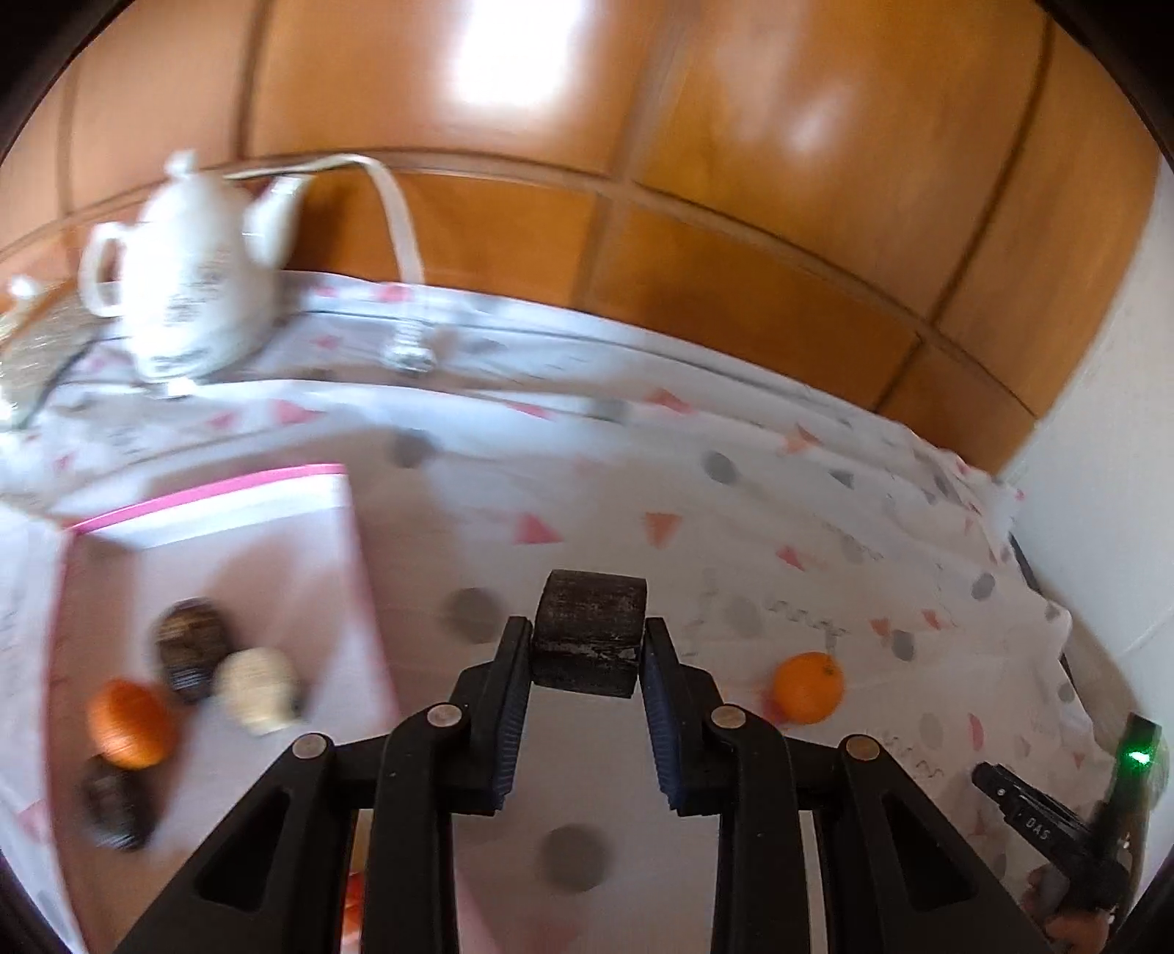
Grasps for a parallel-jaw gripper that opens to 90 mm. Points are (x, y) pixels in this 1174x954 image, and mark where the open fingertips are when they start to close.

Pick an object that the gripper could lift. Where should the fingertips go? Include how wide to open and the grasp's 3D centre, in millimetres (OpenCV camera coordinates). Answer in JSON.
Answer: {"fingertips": [[776, 646], [824, 739]], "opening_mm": 62, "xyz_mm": [121, 100, 213]}

